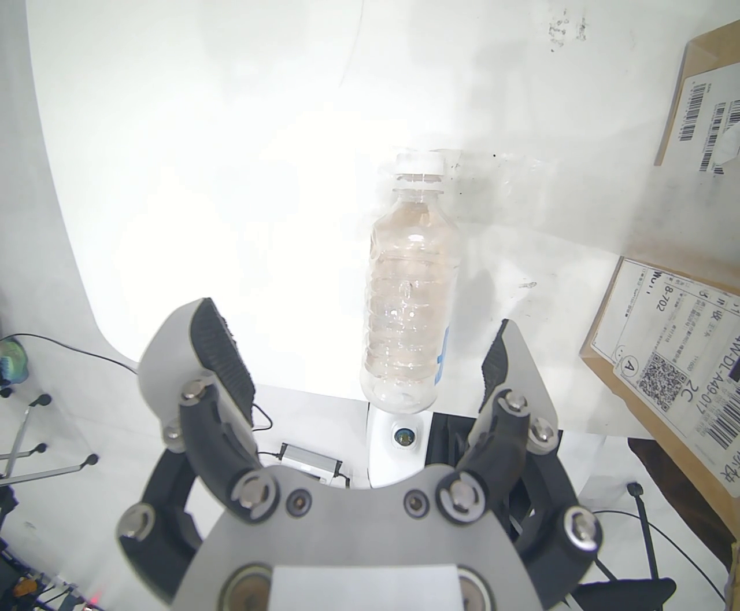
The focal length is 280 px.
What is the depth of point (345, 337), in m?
0.263
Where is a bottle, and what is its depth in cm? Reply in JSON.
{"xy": [414, 242], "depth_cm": 16.9}
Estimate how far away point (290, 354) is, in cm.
28.3
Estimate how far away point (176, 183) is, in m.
0.221
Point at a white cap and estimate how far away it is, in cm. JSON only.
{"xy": [420, 162], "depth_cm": 15.7}
